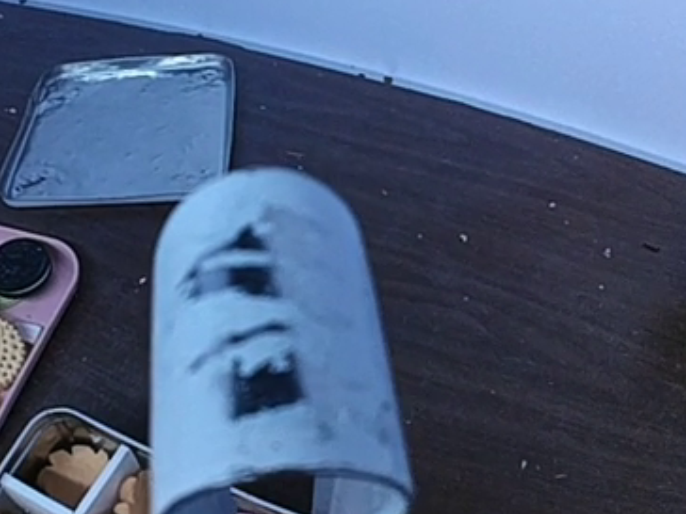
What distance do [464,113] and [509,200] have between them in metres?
0.110

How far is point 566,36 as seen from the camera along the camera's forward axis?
20.01 inches

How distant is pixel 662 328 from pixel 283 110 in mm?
351

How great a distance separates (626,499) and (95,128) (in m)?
0.482

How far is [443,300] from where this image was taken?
416mm

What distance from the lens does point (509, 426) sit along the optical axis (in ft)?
1.176

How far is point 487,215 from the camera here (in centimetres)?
47.0

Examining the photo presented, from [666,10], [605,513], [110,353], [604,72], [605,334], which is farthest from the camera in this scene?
[604,72]

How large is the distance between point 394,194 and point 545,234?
11.8 centimetres

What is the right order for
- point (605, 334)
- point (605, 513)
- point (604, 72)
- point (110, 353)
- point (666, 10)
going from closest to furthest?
1. point (605, 513)
2. point (110, 353)
3. point (605, 334)
4. point (666, 10)
5. point (604, 72)

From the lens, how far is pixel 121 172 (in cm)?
47.3

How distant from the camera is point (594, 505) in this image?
32.8 cm

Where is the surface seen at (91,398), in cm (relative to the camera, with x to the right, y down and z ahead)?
(-14.5, 8.5, 34.9)

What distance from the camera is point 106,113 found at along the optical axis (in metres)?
0.520

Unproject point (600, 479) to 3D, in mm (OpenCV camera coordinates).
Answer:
(151, 129, 338)

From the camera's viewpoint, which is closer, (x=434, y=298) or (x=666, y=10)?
(x=434, y=298)

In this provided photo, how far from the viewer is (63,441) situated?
29.9cm

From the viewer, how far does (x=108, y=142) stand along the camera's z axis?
495 mm

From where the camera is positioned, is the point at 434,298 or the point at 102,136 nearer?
the point at 434,298

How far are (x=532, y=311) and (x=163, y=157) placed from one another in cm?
30.0

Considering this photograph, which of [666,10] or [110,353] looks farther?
[666,10]

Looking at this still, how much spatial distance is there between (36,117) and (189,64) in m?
0.151

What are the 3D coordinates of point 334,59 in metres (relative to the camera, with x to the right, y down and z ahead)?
(-0.006, -0.194, 0.611)
